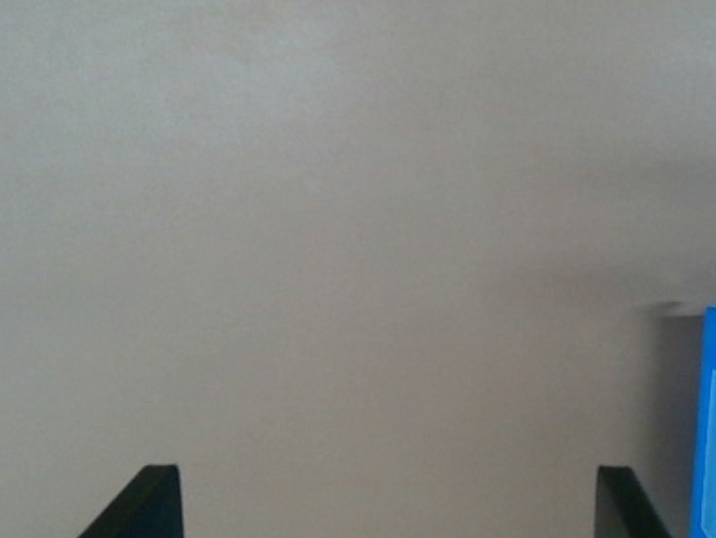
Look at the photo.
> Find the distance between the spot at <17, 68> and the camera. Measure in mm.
about 617 millimetres
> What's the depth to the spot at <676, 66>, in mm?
about 543 millimetres
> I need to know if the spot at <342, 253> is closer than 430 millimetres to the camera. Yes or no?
no
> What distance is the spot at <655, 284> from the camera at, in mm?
about 583 millimetres
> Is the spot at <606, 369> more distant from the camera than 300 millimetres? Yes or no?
yes
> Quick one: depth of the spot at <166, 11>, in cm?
about 59.0 centimetres
